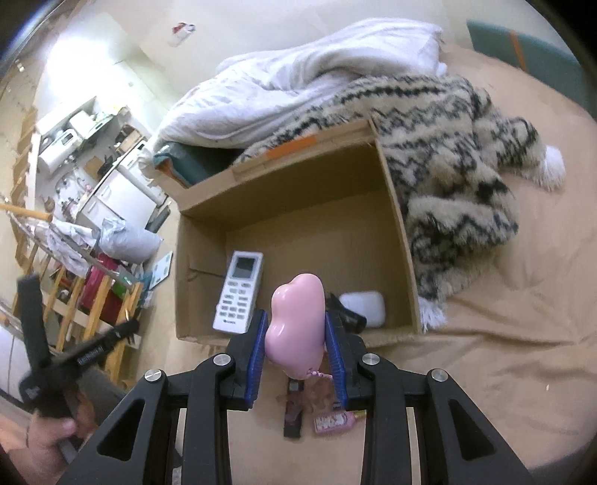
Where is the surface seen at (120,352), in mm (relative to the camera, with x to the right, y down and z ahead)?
(-1137, 600, 1065)

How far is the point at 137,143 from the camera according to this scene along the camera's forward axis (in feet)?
7.315

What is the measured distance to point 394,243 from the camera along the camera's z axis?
265 mm

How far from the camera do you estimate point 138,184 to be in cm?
224.3

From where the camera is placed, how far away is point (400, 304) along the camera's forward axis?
0.244m

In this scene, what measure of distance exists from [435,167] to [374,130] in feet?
0.463

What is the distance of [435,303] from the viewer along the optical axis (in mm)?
220

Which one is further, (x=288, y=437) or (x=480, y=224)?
(x=288, y=437)

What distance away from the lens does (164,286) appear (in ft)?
4.700

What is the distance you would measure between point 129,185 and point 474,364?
3.147 metres

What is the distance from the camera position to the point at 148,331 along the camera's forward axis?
4.161ft

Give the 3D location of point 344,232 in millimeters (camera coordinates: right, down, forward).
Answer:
(63, -35, 298)

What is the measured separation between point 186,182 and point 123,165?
2.495 m

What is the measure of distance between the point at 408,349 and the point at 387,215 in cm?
16.6

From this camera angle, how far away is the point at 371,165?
233 mm

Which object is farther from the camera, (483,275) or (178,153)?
(178,153)

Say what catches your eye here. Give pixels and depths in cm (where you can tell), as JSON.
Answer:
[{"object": "white rounded case", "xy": [364, 307], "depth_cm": 24.8}, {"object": "black-and-cream patterned blanket", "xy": [447, 156], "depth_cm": 22.2}, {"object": "tan bed sheet", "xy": [504, 354]}, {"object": "white remote control", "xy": [239, 291], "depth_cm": 29.8}, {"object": "open cardboard box", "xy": [391, 209]}, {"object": "white duvet", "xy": [299, 82], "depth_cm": 57.1}]

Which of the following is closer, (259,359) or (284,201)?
(259,359)
